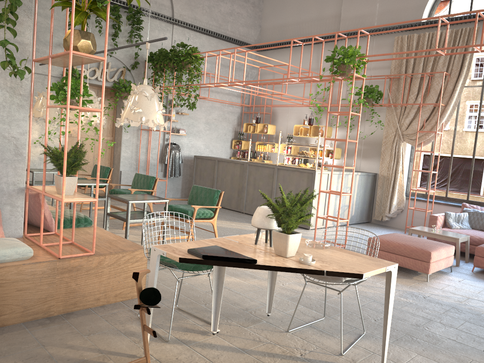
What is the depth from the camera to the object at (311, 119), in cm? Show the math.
Opposite edges: (312, 111), (310, 125)
Actual size parallel to the image plane ≈ 38.2 cm
Size in pixels = √((312 - 310)² + (125 - 111)²) = 14 px
Focal length ≈ 420 px
Depth = focal length × actual size / size in pixels = 420 × 38.2 / 14 = 1146.0 cm
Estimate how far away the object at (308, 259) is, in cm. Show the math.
Opposite edges: (299, 260), (315, 260)
Actual size parallel to the image plane ≈ 11.3 cm
Size in pixels = 315 - 299 = 16 px
Depth = focal length × actual size / size in pixels = 420 × 11.3 / 16 = 296.6 cm
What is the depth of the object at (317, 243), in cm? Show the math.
Opposite edges: (305, 241), (330, 246)
Actual size parallel to the image plane ≈ 21.4 cm
Size in pixels = √((330 - 305)² + (246 - 241)²) = 25 px
Depth = focal length × actual size / size in pixels = 420 × 21.4 / 25 = 359.5 cm
